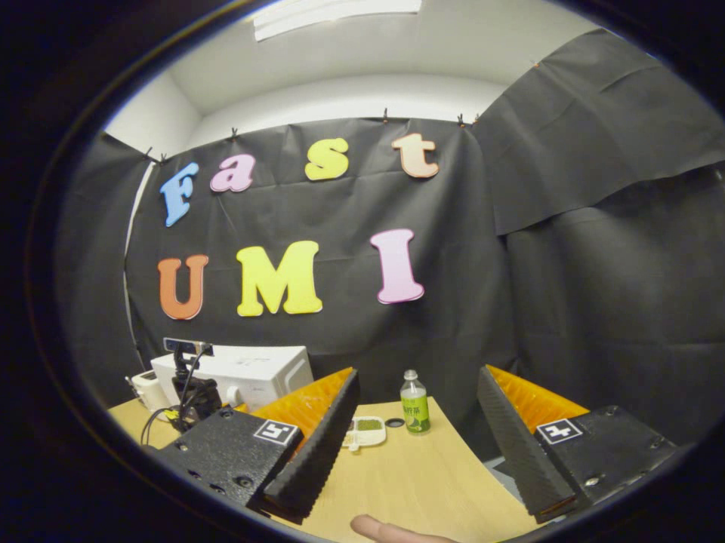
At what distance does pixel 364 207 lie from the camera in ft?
3.071

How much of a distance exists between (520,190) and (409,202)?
44.7 centimetres

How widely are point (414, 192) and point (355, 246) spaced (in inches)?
14.14

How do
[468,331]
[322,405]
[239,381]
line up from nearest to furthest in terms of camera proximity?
[322,405]
[239,381]
[468,331]

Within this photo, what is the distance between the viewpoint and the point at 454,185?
3.025 ft

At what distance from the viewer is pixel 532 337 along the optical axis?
68.4cm

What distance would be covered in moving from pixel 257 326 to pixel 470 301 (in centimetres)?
84.2

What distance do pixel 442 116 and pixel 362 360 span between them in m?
1.445

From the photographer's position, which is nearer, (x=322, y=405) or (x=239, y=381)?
(x=322, y=405)

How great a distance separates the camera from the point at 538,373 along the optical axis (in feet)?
2.058

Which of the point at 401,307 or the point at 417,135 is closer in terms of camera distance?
the point at 401,307

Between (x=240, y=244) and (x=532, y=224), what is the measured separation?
44.16 inches

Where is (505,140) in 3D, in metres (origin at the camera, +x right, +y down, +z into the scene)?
(0.558, -0.635, 0.733)

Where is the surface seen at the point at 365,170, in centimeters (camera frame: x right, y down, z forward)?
(-0.2, -49.7, 96.6)

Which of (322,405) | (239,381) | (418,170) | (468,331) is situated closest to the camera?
(322,405)

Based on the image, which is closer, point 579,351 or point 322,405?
point 322,405

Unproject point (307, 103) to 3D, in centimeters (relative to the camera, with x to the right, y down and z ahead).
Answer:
(-37.0, -105.4, 101.9)

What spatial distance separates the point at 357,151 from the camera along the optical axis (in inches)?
38.47

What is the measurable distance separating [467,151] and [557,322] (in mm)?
951

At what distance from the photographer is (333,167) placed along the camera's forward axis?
0.966m

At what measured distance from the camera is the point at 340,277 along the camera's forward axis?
0.896 metres

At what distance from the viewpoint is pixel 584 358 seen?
430 millimetres

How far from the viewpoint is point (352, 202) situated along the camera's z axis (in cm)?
95.2
